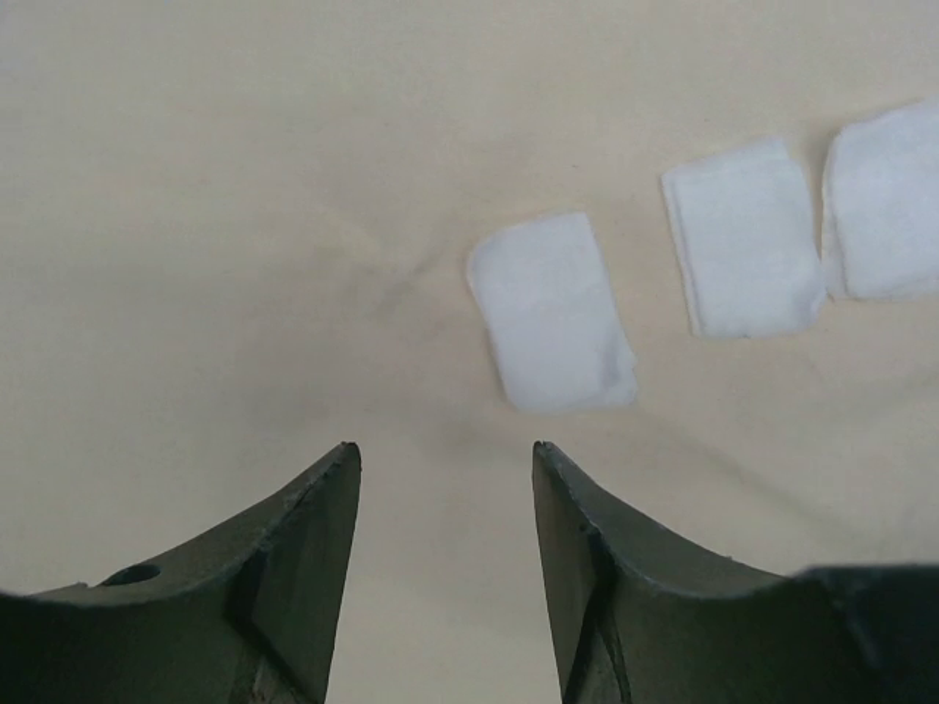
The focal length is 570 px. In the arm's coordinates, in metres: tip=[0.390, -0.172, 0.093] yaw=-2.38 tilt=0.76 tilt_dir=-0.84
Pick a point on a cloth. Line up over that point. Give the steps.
Cloth: at (738, 204)
Where the gripper would land: (449, 404)
Offset right in the image ≈ 0.110 m
Offset up in the image ≈ 0.078 m
Image right, in the arm's axes = (cos(yaw), sin(yaw)) = (cos(-2.38), sin(-2.38)) = (-0.724, -0.690)
Image up, in the arm's axes = (-sin(yaw), cos(yaw)) = (0.690, -0.724)
Move = offset right × image right + offset up × image up = 0.110 × (-0.724, -0.690) + 0.078 × (0.690, -0.724) = (-0.026, -0.132) m
Goal = tip + move = (0.390, -0.172) + (-0.026, -0.132) = (0.364, -0.304) m
Length of the move = √((-0.026)² + (-0.132)²) = 0.135 m
Lined up already (within 0.02 m)? 0.135 ≥ 0.02, so no
